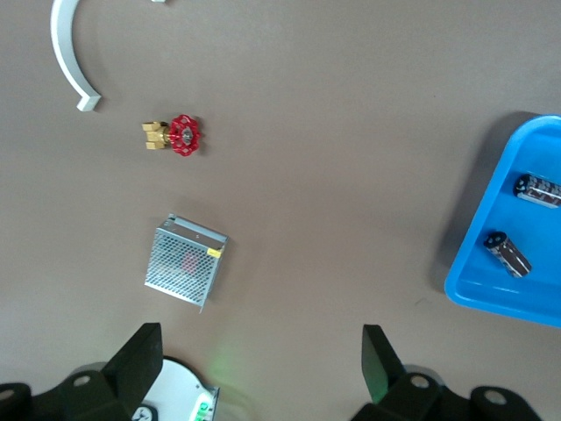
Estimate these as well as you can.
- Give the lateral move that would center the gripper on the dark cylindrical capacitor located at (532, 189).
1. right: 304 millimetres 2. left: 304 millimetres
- 1
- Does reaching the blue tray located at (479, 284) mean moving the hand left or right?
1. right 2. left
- 1
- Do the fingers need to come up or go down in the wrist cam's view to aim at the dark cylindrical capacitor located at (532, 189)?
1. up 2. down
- 1
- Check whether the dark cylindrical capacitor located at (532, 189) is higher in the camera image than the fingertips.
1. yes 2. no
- 1
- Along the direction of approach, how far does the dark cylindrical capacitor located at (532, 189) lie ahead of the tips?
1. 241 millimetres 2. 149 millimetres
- 1
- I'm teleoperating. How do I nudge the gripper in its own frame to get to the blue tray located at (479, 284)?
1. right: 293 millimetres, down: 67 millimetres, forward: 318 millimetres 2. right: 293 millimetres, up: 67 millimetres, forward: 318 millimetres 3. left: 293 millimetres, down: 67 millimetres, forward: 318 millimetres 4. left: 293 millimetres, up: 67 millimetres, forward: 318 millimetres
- 1
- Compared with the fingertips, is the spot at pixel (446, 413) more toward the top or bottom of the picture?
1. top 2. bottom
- 2
